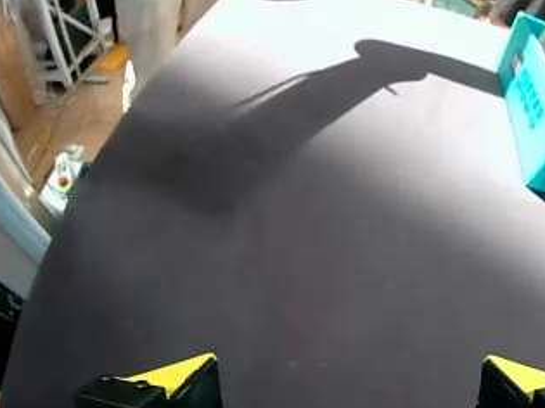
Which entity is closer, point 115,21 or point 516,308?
point 516,308

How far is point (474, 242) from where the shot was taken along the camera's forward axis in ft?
1.333

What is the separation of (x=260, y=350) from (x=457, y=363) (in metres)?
0.211

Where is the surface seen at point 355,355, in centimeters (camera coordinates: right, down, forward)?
(8.0, 15.4, 34.0)

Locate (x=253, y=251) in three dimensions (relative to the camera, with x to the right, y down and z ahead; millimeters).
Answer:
(-22, 53, 412)

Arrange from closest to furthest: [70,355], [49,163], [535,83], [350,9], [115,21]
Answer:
[70,355]
[535,83]
[350,9]
[49,163]
[115,21]

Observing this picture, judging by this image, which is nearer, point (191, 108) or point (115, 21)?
point (191, 108)

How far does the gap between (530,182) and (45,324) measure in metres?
0.691

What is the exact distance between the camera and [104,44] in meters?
2.001

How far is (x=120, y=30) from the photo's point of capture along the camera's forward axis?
0.975 metres

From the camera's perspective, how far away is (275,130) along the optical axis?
519 mm

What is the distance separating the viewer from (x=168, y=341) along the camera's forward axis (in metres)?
0.355

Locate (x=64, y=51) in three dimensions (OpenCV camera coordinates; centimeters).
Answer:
(-122.8, -86.6, 170.7)

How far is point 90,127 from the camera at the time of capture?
162.2 centimetres

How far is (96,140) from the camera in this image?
1559 mm

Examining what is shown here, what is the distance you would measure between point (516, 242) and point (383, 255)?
0.194 m

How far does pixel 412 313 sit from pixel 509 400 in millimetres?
307

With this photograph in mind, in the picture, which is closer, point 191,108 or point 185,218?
point 185,218

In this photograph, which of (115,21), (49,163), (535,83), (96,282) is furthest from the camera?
(115,21)

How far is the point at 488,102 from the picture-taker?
56.6cm

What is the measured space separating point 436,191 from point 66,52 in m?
2.095

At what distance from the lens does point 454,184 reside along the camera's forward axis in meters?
0.459

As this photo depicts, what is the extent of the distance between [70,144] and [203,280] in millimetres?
1545
